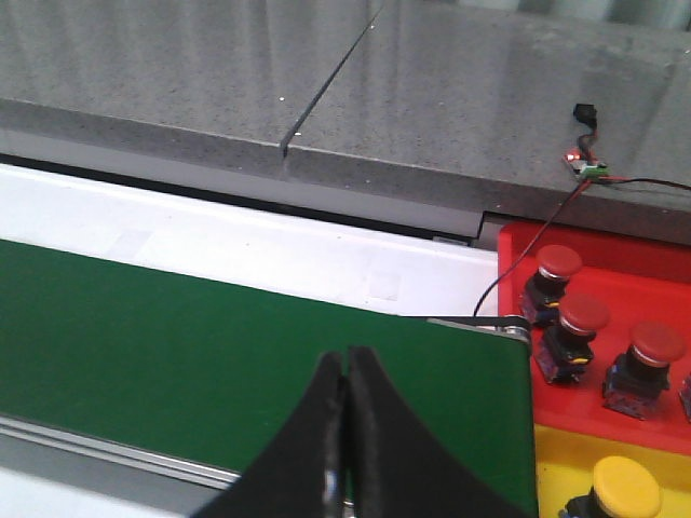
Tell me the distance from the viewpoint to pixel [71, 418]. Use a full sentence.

Pixel [71, 418] appears at a camera distance of 33.5 centimetres.

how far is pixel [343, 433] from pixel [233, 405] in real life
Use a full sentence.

Pixel [233, 405] and pixel [343, 433] are 28.1 centimetres apart.

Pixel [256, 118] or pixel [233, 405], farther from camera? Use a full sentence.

Between pixel [256, 118] and pixel [233, 405], the object deeper in the scene is pixel [256, 118].

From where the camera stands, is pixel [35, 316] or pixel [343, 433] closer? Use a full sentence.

Comparing how far pixel [35, 316] and pixel [343, 433] are from the camera, the nearer is pixel [343, 433].

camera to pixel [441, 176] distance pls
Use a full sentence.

The distance from the camera to pixel [441, 176] is 54.1 centimetres.

